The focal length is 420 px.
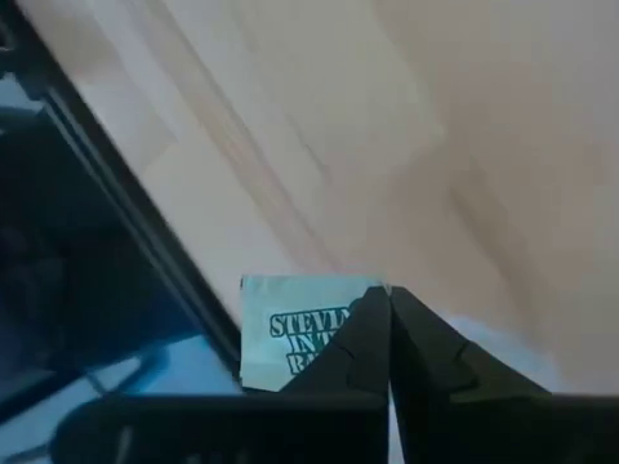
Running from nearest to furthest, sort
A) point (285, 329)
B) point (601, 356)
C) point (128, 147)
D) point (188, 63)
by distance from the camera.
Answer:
point (285, 329) → point (601, 356) → point (188, 63) → point (128, 147)

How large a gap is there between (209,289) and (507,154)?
0.711 feet

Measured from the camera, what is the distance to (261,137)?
0.247 m

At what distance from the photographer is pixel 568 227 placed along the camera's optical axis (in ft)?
0.618

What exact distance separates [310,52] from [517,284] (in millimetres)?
162

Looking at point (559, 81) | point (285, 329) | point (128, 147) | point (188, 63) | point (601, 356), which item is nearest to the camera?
point (285, 329)

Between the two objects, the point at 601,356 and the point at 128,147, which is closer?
the point at 601,356

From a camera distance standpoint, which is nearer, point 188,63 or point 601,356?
point 601,356

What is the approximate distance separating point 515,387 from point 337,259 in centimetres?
19.8

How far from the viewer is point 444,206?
0.213m

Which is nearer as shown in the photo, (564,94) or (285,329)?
(285,329)

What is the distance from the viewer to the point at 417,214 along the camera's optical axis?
220 mm

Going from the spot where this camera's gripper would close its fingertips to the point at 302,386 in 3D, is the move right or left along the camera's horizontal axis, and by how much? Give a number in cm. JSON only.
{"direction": "left", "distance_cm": 2.1}

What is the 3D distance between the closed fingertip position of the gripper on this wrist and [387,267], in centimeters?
13.4

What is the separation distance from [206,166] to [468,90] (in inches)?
6.45

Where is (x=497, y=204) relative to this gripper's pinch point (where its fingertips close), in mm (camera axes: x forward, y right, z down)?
(92, 73, -32)

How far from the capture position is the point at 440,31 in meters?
0.186

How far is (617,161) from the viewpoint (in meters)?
0.171

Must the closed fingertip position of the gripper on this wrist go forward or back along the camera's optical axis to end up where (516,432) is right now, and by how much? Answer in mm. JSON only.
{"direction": "back", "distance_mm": 67}

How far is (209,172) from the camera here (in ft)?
0.896

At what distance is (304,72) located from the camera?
222 mm

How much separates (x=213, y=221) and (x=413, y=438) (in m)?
0.228

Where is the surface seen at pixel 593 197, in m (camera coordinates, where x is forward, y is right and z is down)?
(0.179, 0.130, -0.016)

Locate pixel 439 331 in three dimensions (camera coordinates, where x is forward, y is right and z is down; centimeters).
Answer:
(7.2, 2.3, 1.8)

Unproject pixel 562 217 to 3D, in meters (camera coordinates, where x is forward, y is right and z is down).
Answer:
(0.188, 0.120, -0.007)

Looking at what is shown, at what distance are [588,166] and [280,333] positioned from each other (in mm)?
156

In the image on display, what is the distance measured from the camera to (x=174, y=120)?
0.889ft
